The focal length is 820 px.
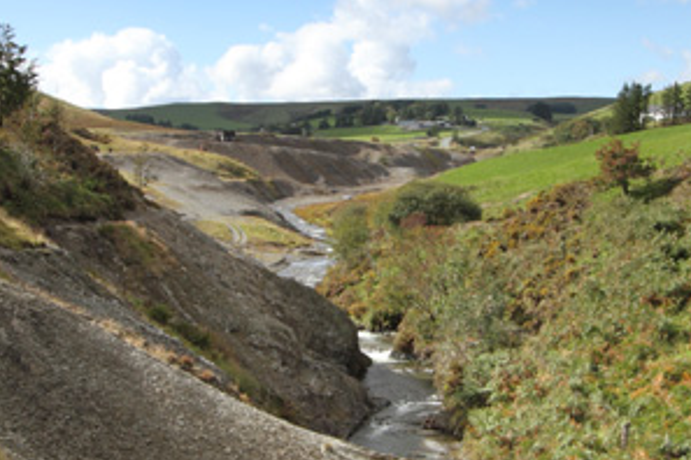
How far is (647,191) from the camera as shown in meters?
44.9

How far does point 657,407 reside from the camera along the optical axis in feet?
87.8

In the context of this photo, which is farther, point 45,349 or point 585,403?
point 585,403

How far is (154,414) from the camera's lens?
17.9m

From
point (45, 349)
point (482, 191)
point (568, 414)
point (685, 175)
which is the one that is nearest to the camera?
point (45, 349)

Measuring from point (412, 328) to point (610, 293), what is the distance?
49.0ft

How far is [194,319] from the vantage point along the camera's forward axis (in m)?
32.6

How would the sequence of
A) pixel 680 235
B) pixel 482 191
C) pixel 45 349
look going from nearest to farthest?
1. pixel 45 349
2. pixel 680 235
3. pixel 482 191

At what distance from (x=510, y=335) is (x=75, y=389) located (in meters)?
24.1

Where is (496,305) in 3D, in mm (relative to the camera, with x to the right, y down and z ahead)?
(7550, 3787, 39707)

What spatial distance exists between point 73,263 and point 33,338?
33.6ft

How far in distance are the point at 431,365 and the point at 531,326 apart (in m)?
7.84

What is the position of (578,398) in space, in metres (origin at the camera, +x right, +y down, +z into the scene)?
(8.65, 6.28, 29.34)

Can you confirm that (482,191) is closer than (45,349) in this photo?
No

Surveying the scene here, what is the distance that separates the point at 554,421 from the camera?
94.9ft

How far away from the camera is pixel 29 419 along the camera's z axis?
16578 mm

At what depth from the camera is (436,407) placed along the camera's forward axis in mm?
37269

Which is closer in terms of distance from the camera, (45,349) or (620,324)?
(45,349)

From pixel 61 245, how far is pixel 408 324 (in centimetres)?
2249

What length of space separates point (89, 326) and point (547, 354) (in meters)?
20.1

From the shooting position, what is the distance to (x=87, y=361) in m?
18.8

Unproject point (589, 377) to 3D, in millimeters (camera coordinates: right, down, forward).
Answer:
(9462, 5731, 30549)

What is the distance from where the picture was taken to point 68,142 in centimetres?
4056
